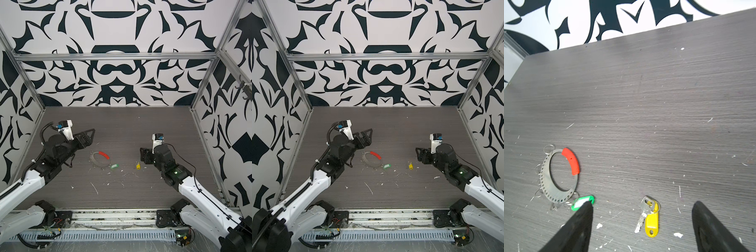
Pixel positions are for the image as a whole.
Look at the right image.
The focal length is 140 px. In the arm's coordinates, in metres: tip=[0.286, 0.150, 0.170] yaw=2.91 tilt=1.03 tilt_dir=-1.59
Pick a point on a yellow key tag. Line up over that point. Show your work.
Yellow key tag: pixel (652, 219)
Going straight down, the gripper lands at: (675, 211)
Offset right in the picture ≈ -0.038 m
Offset up in the picture ≈ -0.011 m
Picture right, in the arm's axes = (cos(yaw), sin(yaw)) = (cos(2.91), sin(2.91)) = (-0.973, 0.230)
Picture up, in the arm's axes = (-sin(yaw), cos(yaw)) = (-0.230, -0.973)
Move = offset right × picture right + offset up × picture up = -0.038 × (-0.973, 0.230) + (-0.011) × (-0.230, -0.973) = (0.040, 0.002) m
Goal = tip + move = (0.286, 0.150) + (0.040, 0.002) = (0.326, 0.152) m
Length of the move = √(0.040² + 0.002²) = 0.040 m
Lined up before moving (within 0.02 m)? 0.040 ≥ 0.02, so no
